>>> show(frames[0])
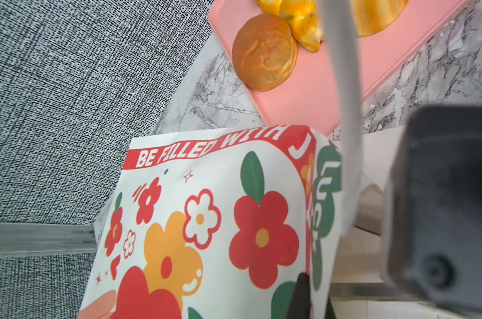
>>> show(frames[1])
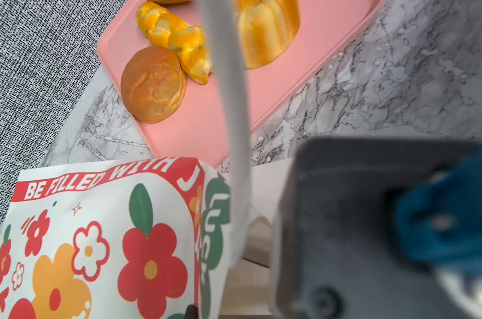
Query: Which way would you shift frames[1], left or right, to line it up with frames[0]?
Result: Right.
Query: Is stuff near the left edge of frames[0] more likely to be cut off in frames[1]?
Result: Yes.
